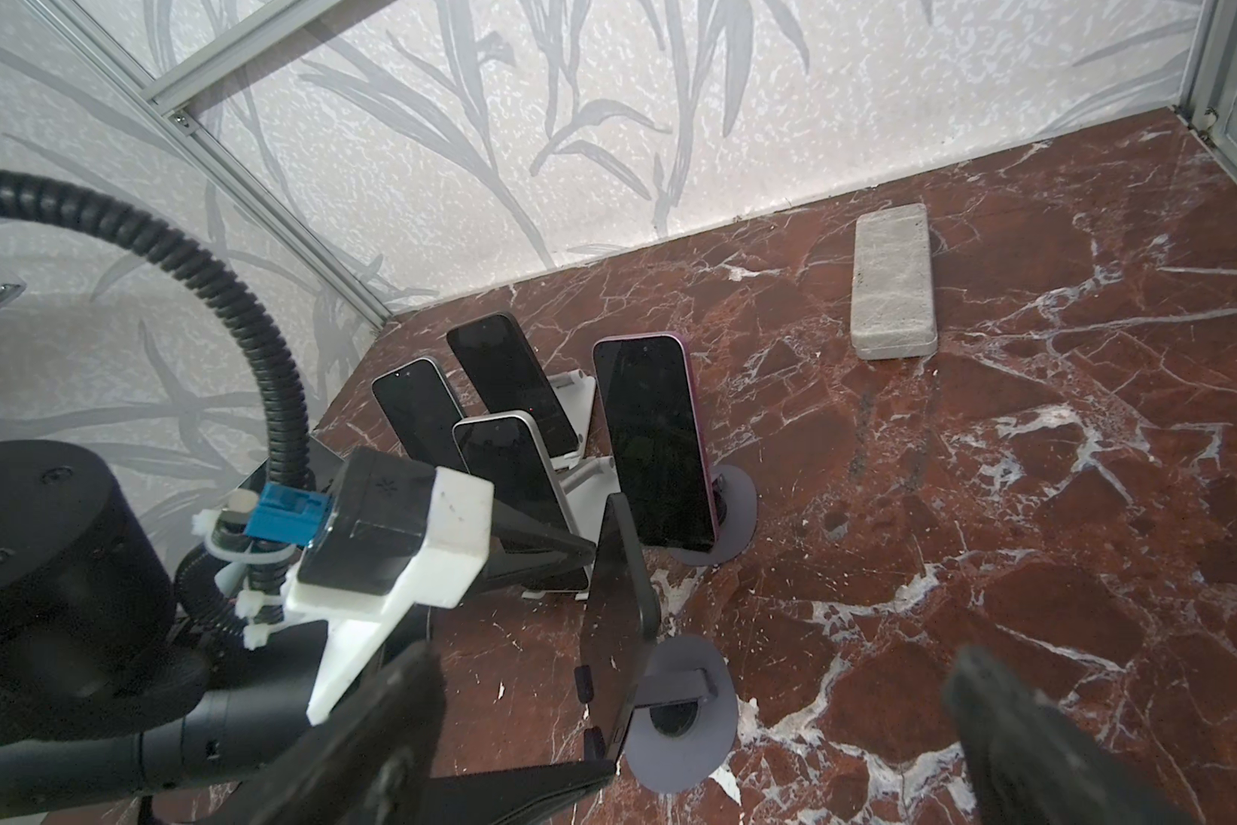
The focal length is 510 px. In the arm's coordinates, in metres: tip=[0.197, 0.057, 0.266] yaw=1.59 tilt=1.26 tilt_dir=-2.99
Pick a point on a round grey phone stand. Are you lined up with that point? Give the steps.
Round grey phone stand: pixel (681, 743)
Where the gripper would land if lowered vertically: (884, 819)
Offset right in the picture ~ -0.116 m
Offset up in the picture ~ 0.039 m
Picture right, in the arm's axes = (cos(yaw), sin(yaw)) = (cos(1.59), sin(1.59)) = (-0.019, 1.000)
Picture up, in the arm's axes = (-sin(yaw), cos(yaw)) = (-1.000, -0.019)
Move = offset right * picture right + offset up * picture up = -0.116 * (-0.019, 1.000) + 0.039 * (-1.000, -0.019) = (-0.037, -0.117) m
Target = tip + move = (0.197, 0.057) + (-0.037, -0.117) = (0.160, -0.060) m
Length of the move = sqrt((-0.037)**2 + (-0.117)**2) = 0.123 m
Lined up (within 0.02 m)? 0.123 >= 0.02, so no
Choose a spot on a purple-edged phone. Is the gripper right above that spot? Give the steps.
Purple-edged phone: pixel (654, 438)
Where the gripper would land if lowered vertically: (884, 819)
Offset right in the picture ~ -0.091 m
Offset up in the picture ~ 0.181 m
Picture right, in the arm's axes = (cos(yaw), sin(yaw)) = (cos(1.59), sin(1.59)) = (-0.019, 1.000)
Picture up, in the arm's axes = (-sin(yaw), cos(yaw)) = (-1.000, -0.019)
Move = offset right * picture right + offset up * picture up = -0.091 * (-0.019, 1.000) + 0.181 * (-1.000, -0.019) = (-0.179, -0.094) m
Target = tip + move = (0.197, 0.057) + (-0.179, -0.094) = (0.018, -0.037) m
Length of the move = sqrt((-0.179)**2 + (-0.094)**2) = 0.202 m
Lined up (within 0.02 m)? 0.202 >= 0.02, so no
